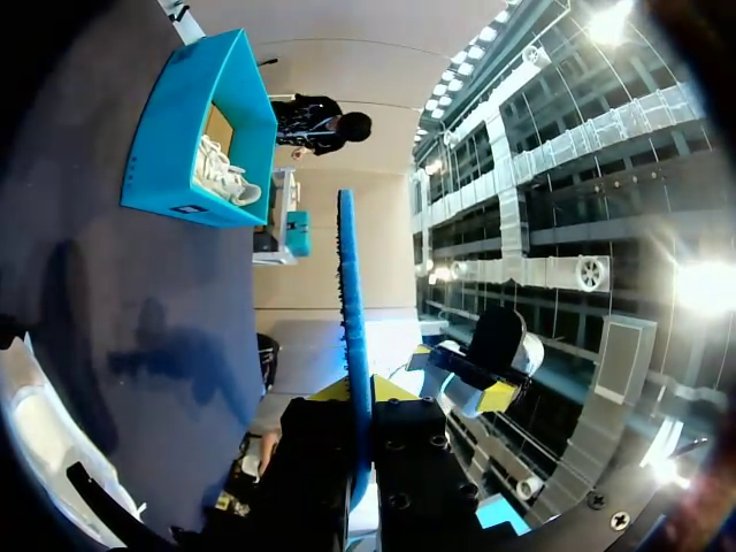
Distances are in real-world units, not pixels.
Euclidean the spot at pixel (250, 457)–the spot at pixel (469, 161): 648.5 cm
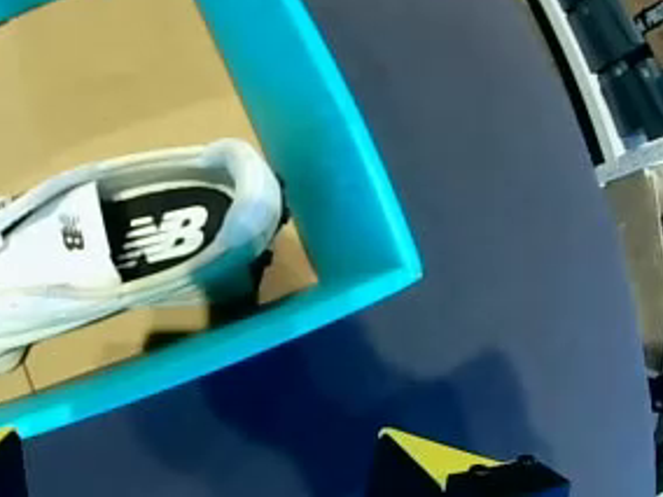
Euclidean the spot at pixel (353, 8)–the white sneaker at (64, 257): 32.1 cm
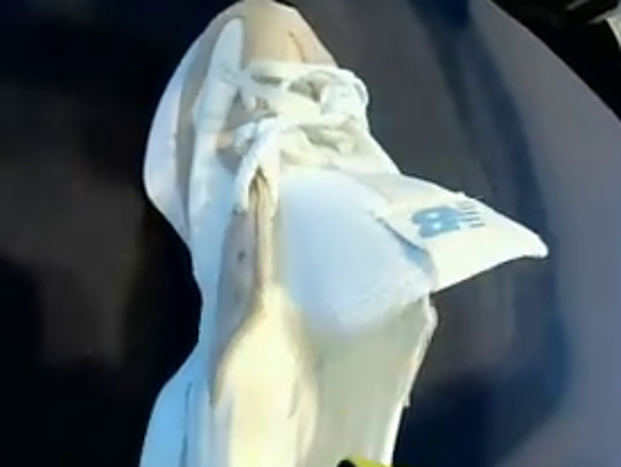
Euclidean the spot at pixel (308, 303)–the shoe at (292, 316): 0.8 cm
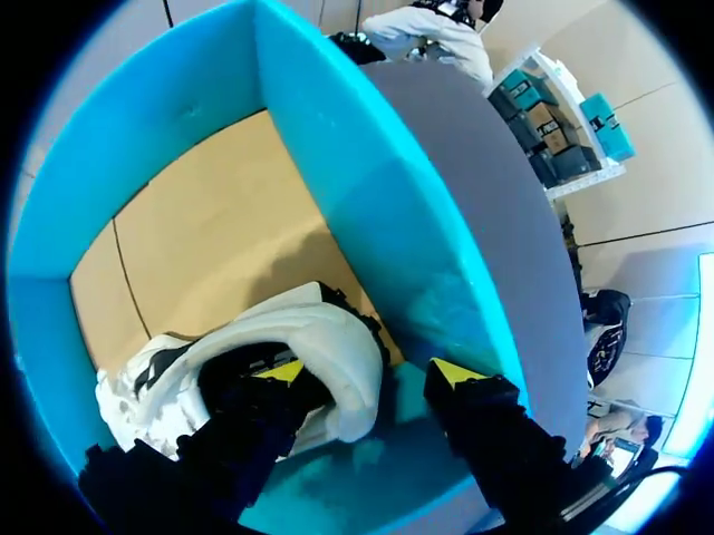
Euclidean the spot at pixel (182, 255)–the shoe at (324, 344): 17.1 cm
